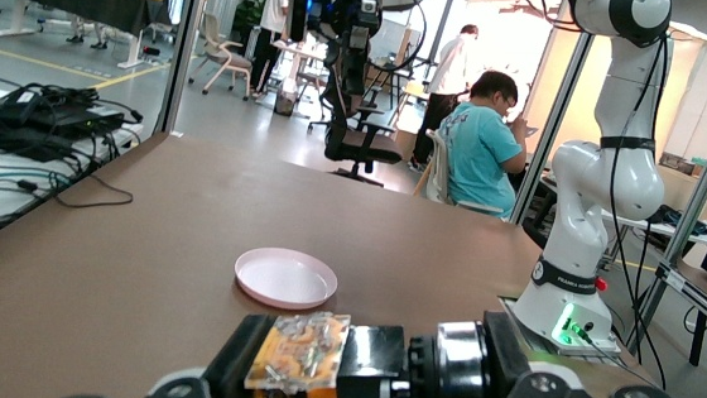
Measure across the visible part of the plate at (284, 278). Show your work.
Physical span ≈ 17.6 cm
Opposite edges: (235, 268), (336, 288)
Span in the image = √((336 − 235)² + (288 − 268)²) = 103 px
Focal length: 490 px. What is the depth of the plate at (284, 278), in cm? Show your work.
Depth = focal length × physical span / span in the image = 490 × 17.6 / 103 = 83.7 cm
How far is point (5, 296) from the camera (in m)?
0.632
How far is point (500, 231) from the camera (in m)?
1.552
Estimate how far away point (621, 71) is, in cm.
88.1
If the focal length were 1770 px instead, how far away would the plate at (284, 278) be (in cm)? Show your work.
Depth = focal length × physical span / span in the image = 1770 × 17.6 / 103 = 302.4 cm
